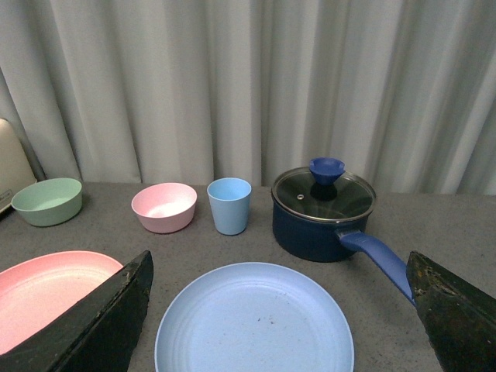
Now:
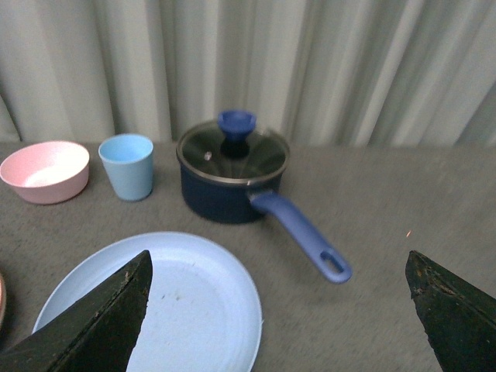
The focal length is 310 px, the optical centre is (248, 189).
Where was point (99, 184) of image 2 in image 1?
[202, 220]
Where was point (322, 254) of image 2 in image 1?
hidden
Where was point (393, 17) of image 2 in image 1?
[480, 70]
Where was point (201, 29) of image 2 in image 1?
[293, 90]
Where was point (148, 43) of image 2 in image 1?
[249, 103]
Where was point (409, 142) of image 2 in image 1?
out of view
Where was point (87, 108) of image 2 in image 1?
[195, 157]
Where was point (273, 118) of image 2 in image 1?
[356, 167]
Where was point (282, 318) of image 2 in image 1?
[373, 354]
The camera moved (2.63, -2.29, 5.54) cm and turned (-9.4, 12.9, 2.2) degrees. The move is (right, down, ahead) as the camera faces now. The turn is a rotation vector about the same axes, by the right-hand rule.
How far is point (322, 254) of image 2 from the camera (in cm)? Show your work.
In image 1: hidden, so can't triangulate
Depth ≈ 31.9 cm
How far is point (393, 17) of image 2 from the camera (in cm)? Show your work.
In image 1: (480, 70)
Lens distortion: small
Corrected for the turn = (480, 70) rotated by (9.4, -12.9, -2.2) degrees = (393, 20)
Shift in y = 20 - 17 = 3 px, too small to triangulate
Depth ≈ 57.2 cm
